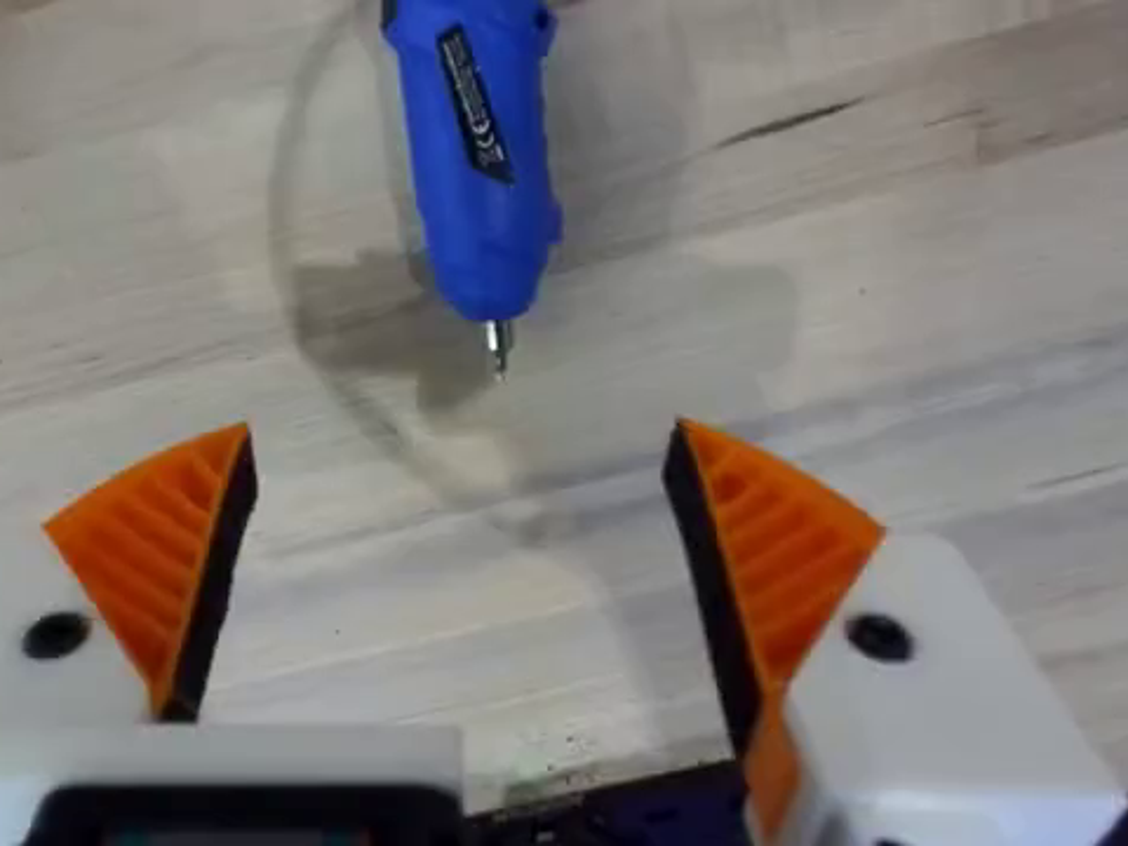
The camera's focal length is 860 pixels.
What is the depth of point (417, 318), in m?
0.338
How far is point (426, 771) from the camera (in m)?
0.114
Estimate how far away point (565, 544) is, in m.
0.369
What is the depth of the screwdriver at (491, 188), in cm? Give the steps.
True size ≈ 4.5 cm
Edge pixels: (415, 191), (551, 186)
Apparent size = √((551 − 415)² + (191 − 186)²) = 136 px
Depth = focal length × true size / apparent size = 860 × 4.5 / 136 = 28.5 cm
